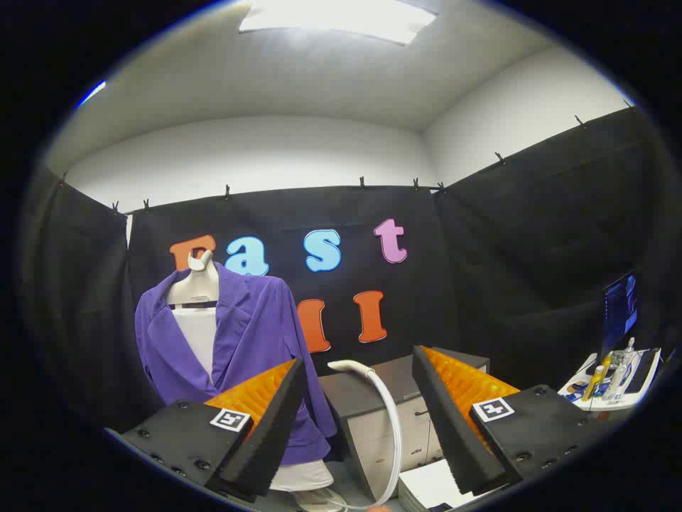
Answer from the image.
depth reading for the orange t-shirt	no orange t-shirt in this image
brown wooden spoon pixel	not visible
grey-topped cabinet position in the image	(369, 435)
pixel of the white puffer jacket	can't see any white puffer jacket
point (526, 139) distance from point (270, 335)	2.54 m
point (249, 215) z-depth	1.28 m
